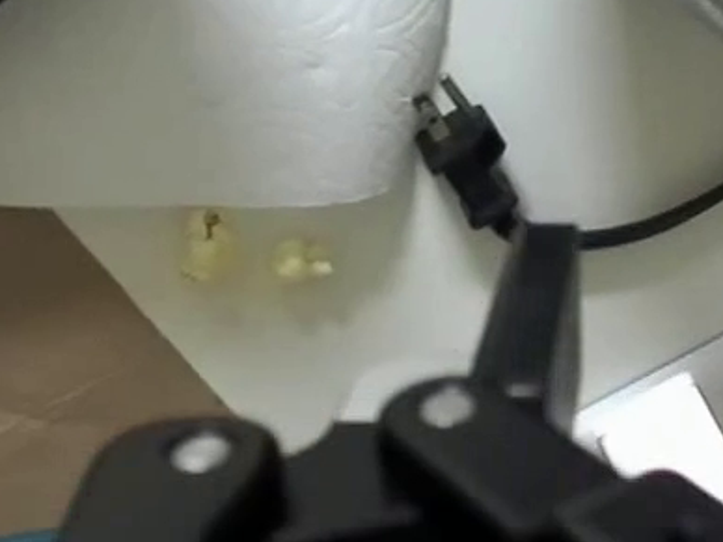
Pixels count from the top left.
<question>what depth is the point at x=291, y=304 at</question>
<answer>It's about 53.1 cm away.</answer>
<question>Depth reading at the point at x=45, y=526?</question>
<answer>The camera is 57.0 cm from the point at x=45, y=526.</answer>
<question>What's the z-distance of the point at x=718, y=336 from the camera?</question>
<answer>The point at x=718, y=336 sits about 56.2 cm away.</answer>
